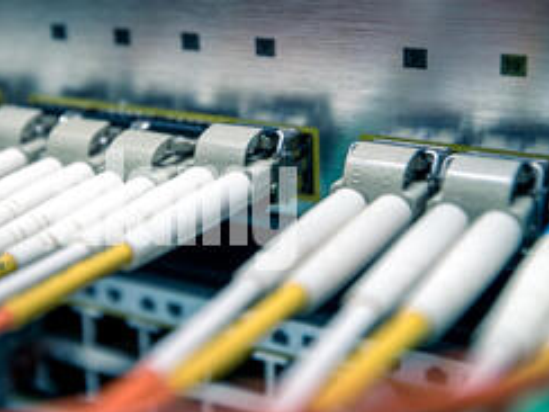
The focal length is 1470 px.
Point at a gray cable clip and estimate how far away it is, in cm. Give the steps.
Position in the image: (493, 185)
Endpoints: (442, 178), (541, 190)
Size in pixels = √((541 − 442)² + (190 − 178)²) = 100 px
Real size ≈ 1.3 cm
Distance from the camera = focal length × real size / size in pixels = 1470 × 1.3 / 100 = 19.1 cm
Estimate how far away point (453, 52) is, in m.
0.196
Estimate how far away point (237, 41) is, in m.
0.215
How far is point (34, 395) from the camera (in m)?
0.203
